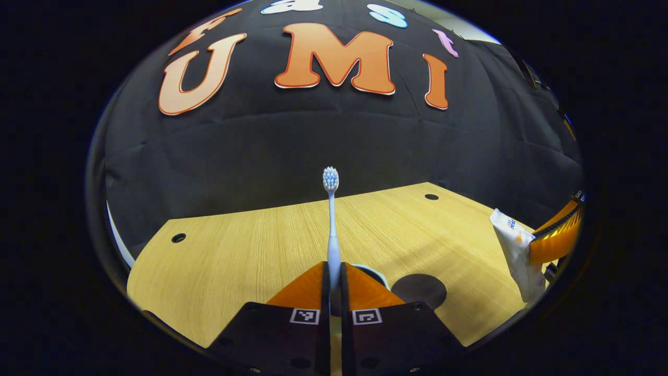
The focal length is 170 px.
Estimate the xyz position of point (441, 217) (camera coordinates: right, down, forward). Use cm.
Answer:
(31.5, 8.3, 40.4)

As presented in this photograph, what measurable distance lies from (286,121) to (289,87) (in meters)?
0.117

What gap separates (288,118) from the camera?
0.414 meters

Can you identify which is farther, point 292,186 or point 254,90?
point 292,186

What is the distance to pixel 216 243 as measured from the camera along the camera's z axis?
33.1cm

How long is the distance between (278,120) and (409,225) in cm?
47.5

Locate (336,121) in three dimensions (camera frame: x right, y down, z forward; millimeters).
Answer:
(11, -241, 463)

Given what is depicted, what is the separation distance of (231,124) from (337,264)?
0.467 meters

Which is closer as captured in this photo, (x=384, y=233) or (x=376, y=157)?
(x=384, y=233)

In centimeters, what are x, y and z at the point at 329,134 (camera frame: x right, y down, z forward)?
(-1.1, -19.7, 47.5)

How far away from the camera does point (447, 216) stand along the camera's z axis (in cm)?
40.3

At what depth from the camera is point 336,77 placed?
0.384m

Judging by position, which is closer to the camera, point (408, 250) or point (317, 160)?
point (408, 250)

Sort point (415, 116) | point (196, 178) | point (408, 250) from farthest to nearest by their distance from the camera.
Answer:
point (415, 116) → point (196, 178) → point (408, 250)

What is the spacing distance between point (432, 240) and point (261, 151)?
0.512 meters

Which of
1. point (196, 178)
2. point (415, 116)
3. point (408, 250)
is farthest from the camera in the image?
point (415, 116)

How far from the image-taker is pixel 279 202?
1.726 feet

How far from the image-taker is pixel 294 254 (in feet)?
1.033

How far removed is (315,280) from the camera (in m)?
0.103

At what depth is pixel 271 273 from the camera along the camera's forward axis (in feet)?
0.843

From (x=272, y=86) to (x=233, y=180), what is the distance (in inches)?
13.15

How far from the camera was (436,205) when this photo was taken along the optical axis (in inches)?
19.01

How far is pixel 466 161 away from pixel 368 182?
697 millimetres
